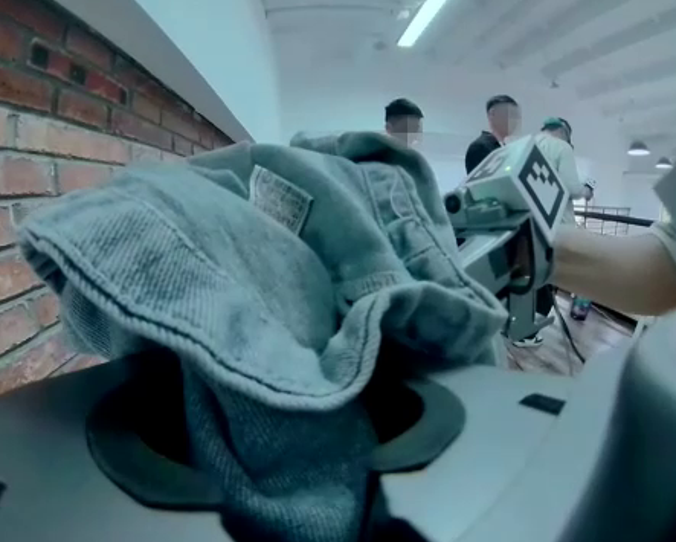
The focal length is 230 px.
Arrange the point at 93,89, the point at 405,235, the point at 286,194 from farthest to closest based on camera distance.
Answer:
the point at 93,89
the point at 405,235
the point at 286,194

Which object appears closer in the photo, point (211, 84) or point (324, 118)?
point (211, 84)

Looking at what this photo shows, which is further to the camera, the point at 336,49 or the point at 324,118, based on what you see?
the point at 324,118

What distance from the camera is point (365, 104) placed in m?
2.840

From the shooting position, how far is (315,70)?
237.4cm

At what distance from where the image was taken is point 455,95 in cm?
299.8

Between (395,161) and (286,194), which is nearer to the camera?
(286,194)

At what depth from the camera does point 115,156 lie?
0.244 m

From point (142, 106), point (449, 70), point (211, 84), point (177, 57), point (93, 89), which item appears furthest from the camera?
point (449, 70)

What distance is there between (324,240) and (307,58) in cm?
345.0

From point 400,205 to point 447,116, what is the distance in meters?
4.266

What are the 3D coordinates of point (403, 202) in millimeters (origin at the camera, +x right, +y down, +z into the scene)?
(37, -37, 126)

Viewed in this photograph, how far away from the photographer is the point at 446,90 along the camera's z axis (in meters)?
2.925

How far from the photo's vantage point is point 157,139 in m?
0.362

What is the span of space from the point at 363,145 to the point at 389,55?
3.573 meters

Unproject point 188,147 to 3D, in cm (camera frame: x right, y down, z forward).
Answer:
(-42.5, -35.9, 51.1)

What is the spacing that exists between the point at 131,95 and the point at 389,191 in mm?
519

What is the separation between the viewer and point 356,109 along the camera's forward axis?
2.852m

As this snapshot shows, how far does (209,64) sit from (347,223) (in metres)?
0.566

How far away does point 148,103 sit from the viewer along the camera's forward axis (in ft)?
0.982

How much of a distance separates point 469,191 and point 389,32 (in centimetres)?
306.3

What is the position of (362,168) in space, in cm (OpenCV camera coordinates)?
(1.5, -5.6, 12.1)

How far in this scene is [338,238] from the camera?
11.0 cm
